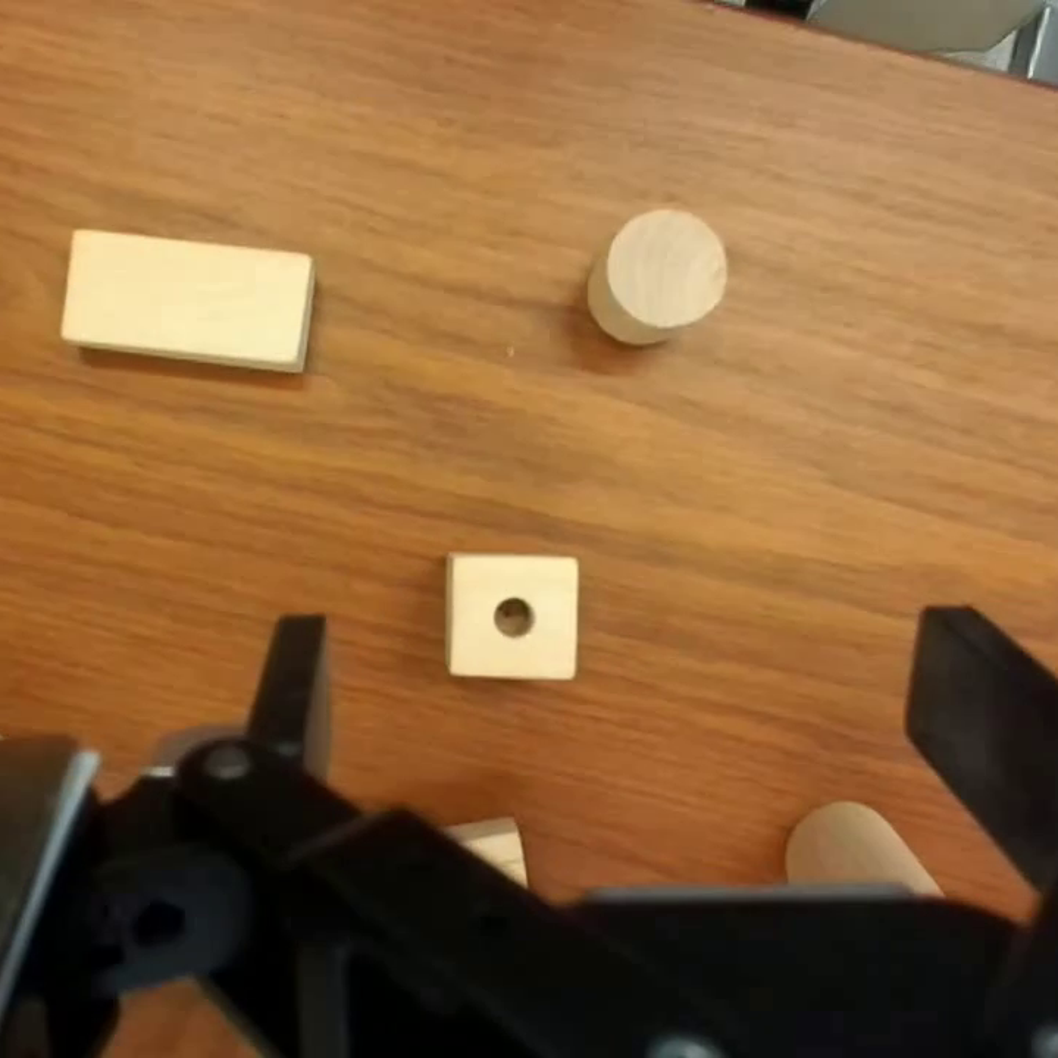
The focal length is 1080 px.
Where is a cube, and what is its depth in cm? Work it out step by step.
Pixel: (510, 659)
Edges: (446, 615), (578, 618)
Size in pixels = sqrt((578 - 446)^2 + (618 - 615)^2) = 132 px
Actual size ≈ 3.1 cm
Distance from the camera = focal length * actual size / size in pixels = 1080 * 3.1 / 132 = 25.4 cm
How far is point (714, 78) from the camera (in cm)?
28.6
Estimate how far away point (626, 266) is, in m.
0.254
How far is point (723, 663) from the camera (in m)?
0.288
